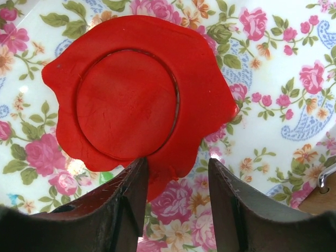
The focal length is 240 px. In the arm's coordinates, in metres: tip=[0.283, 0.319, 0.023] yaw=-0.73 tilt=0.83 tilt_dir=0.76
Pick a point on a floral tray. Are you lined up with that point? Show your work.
Floral tray: at (301, 65)
Where the gripper would land if it went straight down: (177, 163)
Gap right in the picture ≈ 0.081 m
Gap up in the picture ≈ 0.065 m
Picture right, in the arm's axes = (cos(yaw), sin(yaw)) = (cos(-0.73), sin(-0.73)) = (0.745, -0.667)
Picture up, in the arm's axes = (-sin(yaw), cos(yaw)) = (0.667, 0.745)
Move = gap right * picture right + gap up * picture up = 0.081 * (0.745, -0.667) + 0.065 * (0.667, 0.745) = (0.104, -0.006) m
New position = tip + move = (0.283, 0.319) + (0.104, -0.006) = (0.387, 0.313) m
Length of the move = sqrt(0.104^2 + (-0.006)^2) = 0.104 m
Lined up (within 0.02 m)? 0.104 >= 0.02, so no
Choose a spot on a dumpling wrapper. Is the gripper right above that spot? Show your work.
Dumpling wrapper: at (127, 104)
Where the gripper would land if it went straight down: (177, 163)
Gap right in the picture ≈ -0.031 m
Gap up in the picture ≈ 0.037 m
Picture right, in the arm's axes = (cos(yaw), sin(yaw)) = (cos(-0.73), sin(-0.73)) = (0.745, -0.667)
Picture up, in the arm's axes = (-sin(yaw), cos(yaw)) = (0.667, 0.745)
Move = gap right * picture right + gap up * picture up = -0.031 * (0.745, -0.667) + 0.037 * (0.667, 0.745) = (0.002, 0.048) m
New position = tip + move = (0.283, 0.319) + (0.002, 0.048) = (0.285, 0.367) m
Length of the move = sqrt(0.002^2 + 0.048^2) = 0.048 m
Lined up (within 0.02 m)? 0.048 >= 0.02, so no
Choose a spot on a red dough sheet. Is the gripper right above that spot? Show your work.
Red dough sheet: at (200, 92)
Where the gripper would land if it went straight down: (177, 163)
Gap right in the picture ≈ 0.014 m
Gap up in the picture ≈ 0.046 m
Picture right, in the arm's axes = (cos(yaw), sin(yaw)) = (cos(-0.73), sin(-0.73)) = (0.745, -0.667)
Picture up, in the arm's axes = (-sin(yaw), cos(yaw)) = (0.667, 0.745)
Move = gap right * picture right + gap up * picture up = 0.014 * (0.745, -0.667) + 0.046 * (0.667, 0.745) = (0.041, 0.025) m
New position = tip + move = (0.283, 0.319) + (0.041, 0.025) = (0.324, 0.344) m
Length of the move = sqrt(0.041^2 + 0.025^2) = 0.048 m
Lined up (within 0.02 m)? 0.048 >= 0.02, so no
